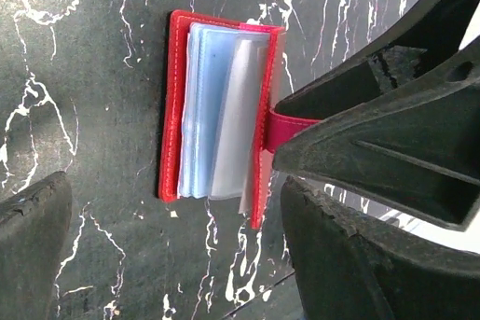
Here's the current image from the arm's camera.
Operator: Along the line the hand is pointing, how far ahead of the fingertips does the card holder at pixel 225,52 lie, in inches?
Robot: 3.5 inches
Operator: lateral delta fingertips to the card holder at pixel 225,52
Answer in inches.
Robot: right: 1.0 inches
